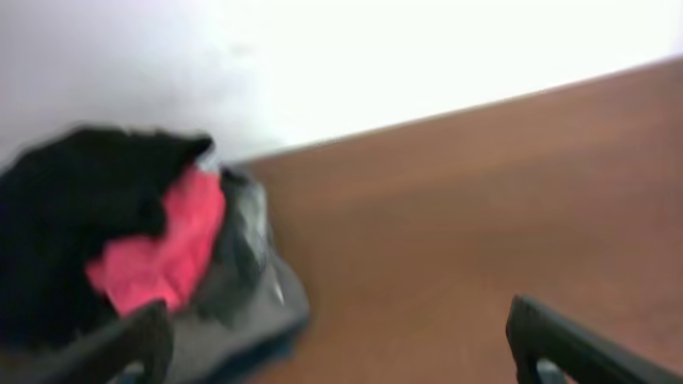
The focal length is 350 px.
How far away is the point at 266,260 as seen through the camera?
1.169 ft

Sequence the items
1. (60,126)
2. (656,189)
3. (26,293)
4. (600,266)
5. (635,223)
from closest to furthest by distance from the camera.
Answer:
(26,293) < (600,266) < (635,223) < (656,189) < (60,126)

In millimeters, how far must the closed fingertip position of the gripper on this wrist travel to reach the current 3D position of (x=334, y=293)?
284

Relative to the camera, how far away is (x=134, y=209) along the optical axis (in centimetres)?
29.1

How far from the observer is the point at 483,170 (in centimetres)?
46.8

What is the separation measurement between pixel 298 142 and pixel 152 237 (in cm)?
30.0

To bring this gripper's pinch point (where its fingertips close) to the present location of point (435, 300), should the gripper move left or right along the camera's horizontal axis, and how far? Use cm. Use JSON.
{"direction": "right", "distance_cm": 9.5}

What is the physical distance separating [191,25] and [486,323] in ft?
1.537

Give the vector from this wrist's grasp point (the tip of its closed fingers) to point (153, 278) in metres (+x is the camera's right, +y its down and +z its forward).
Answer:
(-0.159, 0.039, 0.195)

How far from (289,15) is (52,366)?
17.79 inches

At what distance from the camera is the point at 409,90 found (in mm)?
540

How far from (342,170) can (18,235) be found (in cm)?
35.7

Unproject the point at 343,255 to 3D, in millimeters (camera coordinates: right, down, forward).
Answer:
(0, 73, 403)

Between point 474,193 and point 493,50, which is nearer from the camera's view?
point 474,193

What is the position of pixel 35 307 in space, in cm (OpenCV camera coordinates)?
(-25.7, 9.6, 28.7)

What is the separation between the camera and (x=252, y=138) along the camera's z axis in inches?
21.39

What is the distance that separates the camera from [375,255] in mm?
397

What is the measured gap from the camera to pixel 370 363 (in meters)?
0.315

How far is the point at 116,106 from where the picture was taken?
1.536ft

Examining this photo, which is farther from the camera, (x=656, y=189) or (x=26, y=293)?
(x=656, y=189)

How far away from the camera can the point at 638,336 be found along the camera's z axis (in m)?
0.298

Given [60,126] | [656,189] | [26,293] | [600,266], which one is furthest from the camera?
[60,126]

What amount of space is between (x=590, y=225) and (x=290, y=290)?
1.104 feet

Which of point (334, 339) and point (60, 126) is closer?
point (334, 339)

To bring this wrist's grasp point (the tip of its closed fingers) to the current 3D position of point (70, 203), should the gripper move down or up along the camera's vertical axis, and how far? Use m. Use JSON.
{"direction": "up", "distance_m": 0.025}

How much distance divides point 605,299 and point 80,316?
482mm

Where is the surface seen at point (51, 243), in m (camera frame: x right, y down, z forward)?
(-0.243, 0.043, 0.287)
